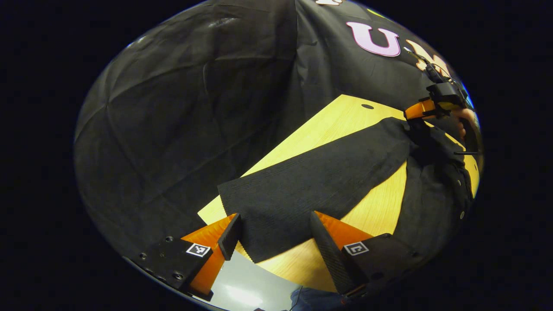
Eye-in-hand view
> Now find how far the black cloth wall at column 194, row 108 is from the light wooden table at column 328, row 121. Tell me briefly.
Roughly 36.7 centimeters.
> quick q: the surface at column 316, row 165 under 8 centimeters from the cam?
No
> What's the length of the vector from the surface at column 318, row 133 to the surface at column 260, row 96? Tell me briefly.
That's roughly 36.1 centimeters.
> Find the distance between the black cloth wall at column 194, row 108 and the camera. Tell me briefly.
30.6 centimeters, roughly.
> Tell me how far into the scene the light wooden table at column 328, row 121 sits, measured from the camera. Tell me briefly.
The light wooden table at column 328, row 121 sits about 33.4 centimeters away.
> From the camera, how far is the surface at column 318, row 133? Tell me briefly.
That's 29.3 centimeters.
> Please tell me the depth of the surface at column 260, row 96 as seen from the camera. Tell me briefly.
Roughly 52.2 centimeters.
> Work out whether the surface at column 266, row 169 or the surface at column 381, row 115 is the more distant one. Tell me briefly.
Probably the surface at column 381, row 115.
